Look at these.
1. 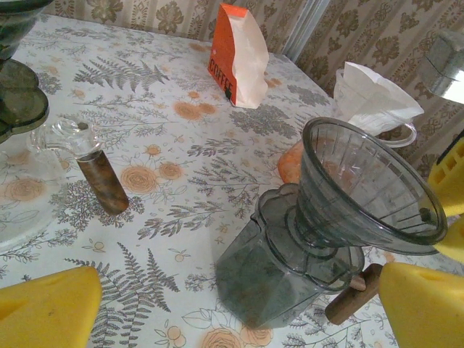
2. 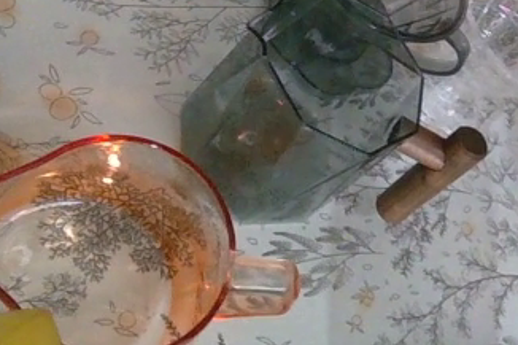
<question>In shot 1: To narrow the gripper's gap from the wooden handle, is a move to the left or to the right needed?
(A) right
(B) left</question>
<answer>B</answer>
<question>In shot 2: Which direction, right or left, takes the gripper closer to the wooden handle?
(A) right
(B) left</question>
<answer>A</answer>
